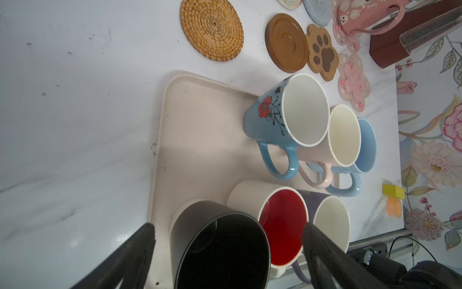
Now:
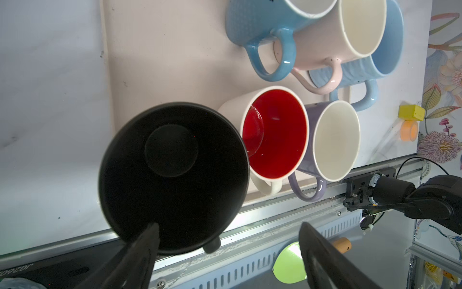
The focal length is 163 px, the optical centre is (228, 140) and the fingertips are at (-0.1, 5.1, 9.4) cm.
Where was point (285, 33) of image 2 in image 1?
[291, 150]
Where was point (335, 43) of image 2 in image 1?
[326, 156]
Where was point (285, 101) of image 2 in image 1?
[291, 198]
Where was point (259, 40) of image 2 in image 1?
[269, 143]
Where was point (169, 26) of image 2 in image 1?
[203, 125]
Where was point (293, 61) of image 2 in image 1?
[297, 170]
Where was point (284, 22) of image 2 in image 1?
[289, 143]
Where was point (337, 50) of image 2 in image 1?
[328, 160]
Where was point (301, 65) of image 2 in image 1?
[300, 159]
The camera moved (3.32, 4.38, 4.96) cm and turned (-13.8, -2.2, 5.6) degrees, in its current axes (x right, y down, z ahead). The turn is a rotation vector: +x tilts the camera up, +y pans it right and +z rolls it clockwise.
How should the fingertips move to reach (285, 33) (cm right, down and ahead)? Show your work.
Match in image 1: (291, 150)
Lens distortion: small, but non-square pixels can throw off triangulation
Depth by eye ≈ 14.2 cm
Right of the camera ≈ 5.0 cm
Down from the camera ≈ -8.8 cm
From the fingertips = (right, down, depth) − fingertips = (5.0, -8.8, 14.2) − (-0.1, 5.1, 9.4) = (5.1, -13.9, 4.8) cm
Between the fingers? no
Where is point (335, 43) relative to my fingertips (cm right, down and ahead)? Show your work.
Match in image 1: (326, 156)
Lens distortion: small, but non-square pixels can throw off triangulation
Depth by eye ≈ 15.9 cm
Right of the camera ≈ 10.5 cm
Down from the camera ≈ -8.9 cm
From the fingertips = (right, down, depth) − fingertips = (10.5, -8.9, 15.9) − (-0.1, 5.1, 9.4) = (10.6, -14.0, 6.5) cm
Between the fingers? no
